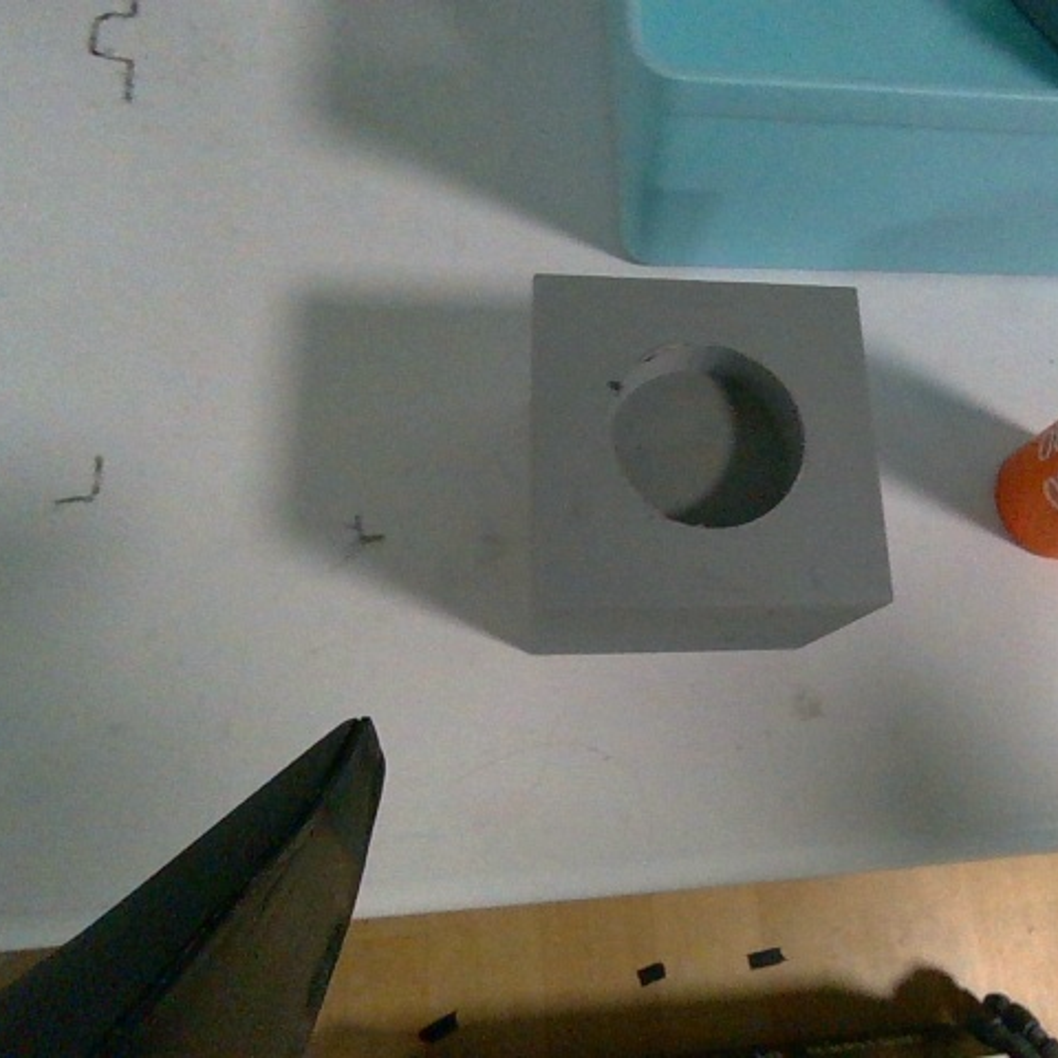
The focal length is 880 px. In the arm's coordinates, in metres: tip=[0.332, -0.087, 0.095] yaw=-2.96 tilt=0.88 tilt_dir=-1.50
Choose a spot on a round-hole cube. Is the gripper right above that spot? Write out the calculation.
Round-hole cube: at (706, 461)
Spot straight below the gripper: (579, 810)
Offset right in the image ≈ 0.025 m
Offset up in the image ≈ 0.087 m
Image right, in the arm's axes = (cos(yaw), sin(yaw)) = (cos(-2.96), sin(-2.96)) = (-0.984, -0.181)
Image up, in the arm's axes = (-sin(yaw), cos(yaw)) = (0.181, -0.984)
Move = offset right · image right + offset up · image up = 0.025 · (-0.984, -0.181) + 0.087 · (0.181, -0.984) = (-0.009, -0.090) m
Target = tip + move = (0.332, -0.087) + (-0.009, -0.090) = (0.323, -0.177) m
Length of the move = √((-0.009)² + (-0.090)²) = 0.090 m
Lined up (within 0.02 m)? 0.090 ≥ 0.02, so no
